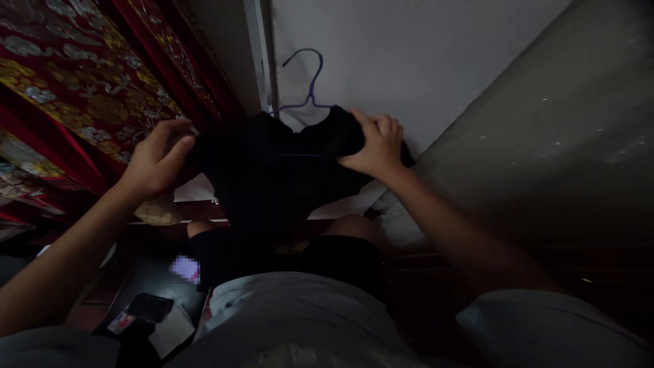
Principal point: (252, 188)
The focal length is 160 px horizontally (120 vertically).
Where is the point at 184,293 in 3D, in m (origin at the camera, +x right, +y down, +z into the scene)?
(-0.244, 0.503, 0.587)

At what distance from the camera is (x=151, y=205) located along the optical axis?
524mm

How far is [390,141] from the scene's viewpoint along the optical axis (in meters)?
0.28

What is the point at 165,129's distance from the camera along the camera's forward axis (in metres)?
0.22

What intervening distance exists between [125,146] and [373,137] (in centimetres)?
41.4

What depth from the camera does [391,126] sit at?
0.28m

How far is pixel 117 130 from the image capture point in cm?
25.3

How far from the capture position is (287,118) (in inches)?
16.58

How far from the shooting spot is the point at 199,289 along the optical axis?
581mm

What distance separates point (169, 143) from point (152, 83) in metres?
0.17

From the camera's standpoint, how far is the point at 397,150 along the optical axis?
284 millimetres

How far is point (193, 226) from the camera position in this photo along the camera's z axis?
0.66 m

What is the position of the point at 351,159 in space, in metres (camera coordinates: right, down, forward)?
(0.183, -0.070, 0.304)

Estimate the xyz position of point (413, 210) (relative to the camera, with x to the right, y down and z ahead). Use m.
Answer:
(0.276, 0.051, 0.281)

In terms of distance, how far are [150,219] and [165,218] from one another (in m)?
0.06
